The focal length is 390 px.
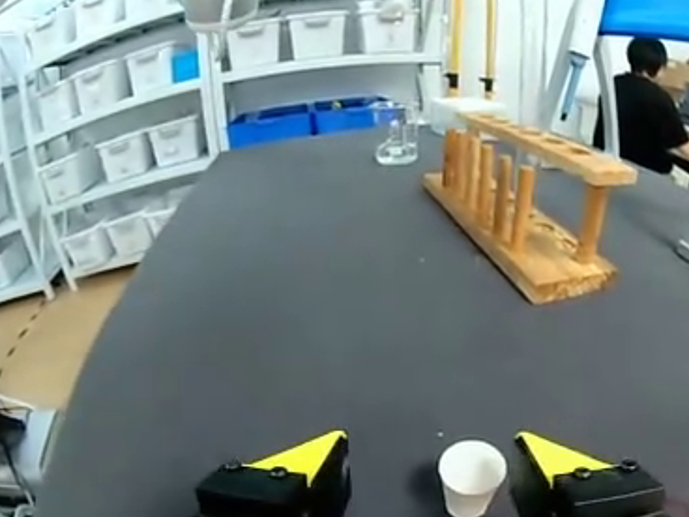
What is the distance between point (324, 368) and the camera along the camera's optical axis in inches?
7.73

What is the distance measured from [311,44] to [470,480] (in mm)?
1982

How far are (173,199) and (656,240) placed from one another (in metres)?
2.189

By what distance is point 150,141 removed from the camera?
6.310ft

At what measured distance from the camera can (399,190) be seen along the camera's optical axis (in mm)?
434

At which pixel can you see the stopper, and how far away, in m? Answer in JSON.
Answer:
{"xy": [474, 478], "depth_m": 0.104}

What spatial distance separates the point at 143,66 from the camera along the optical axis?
168.0 cm

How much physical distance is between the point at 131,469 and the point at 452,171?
35.1 centimetres

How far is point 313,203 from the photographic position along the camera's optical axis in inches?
16.58

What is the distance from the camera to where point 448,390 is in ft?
0.559

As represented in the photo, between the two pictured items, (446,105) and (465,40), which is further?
(465,40)

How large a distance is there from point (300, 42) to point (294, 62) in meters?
0.107

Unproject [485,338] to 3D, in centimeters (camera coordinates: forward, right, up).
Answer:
(19.9, 7.5, -4.2)

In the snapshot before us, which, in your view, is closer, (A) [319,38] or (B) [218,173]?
(B) [218,173]

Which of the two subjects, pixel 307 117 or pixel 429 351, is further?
pixel 307 117

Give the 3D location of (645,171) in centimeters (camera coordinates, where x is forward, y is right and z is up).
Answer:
(47.1, 45.1, 15.0)

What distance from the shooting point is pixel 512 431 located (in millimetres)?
143

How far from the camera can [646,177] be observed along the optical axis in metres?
0.445
